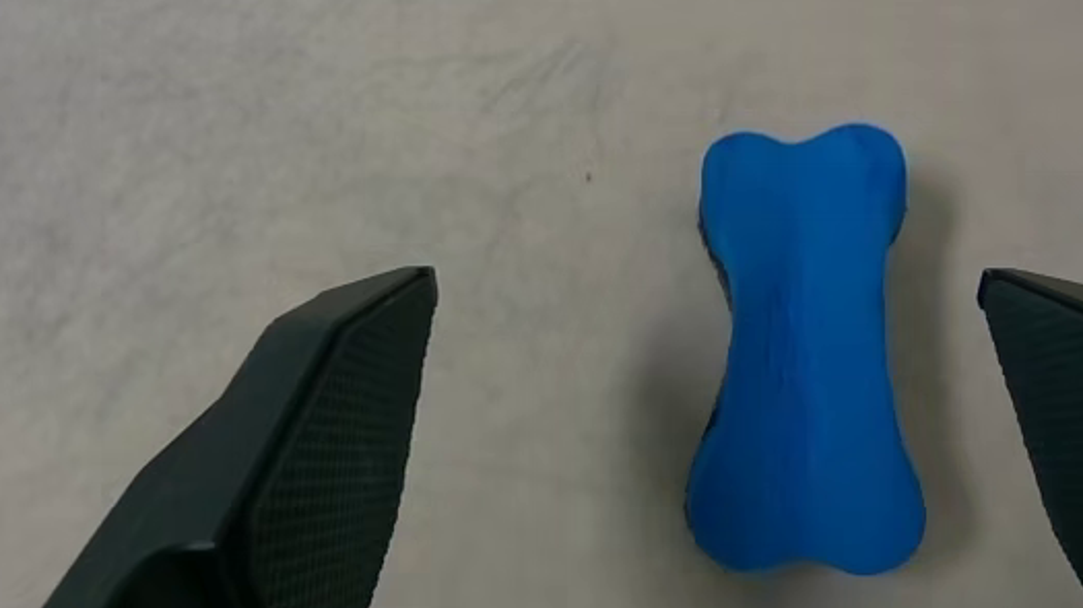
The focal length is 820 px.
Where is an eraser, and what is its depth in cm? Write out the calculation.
Pixel: (803, 345)
Endpoints: (806, 139), (806, 561)
Apparent size = 561 − 139 = 422 px
Real size ≈ 6.7 cm
Depth = focal length × real size ÷ apparent size = 820 × 6.7 ÷ 422 = 13.0 cm
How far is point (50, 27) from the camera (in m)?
0.178
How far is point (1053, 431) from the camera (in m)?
0.086
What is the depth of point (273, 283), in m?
0.151
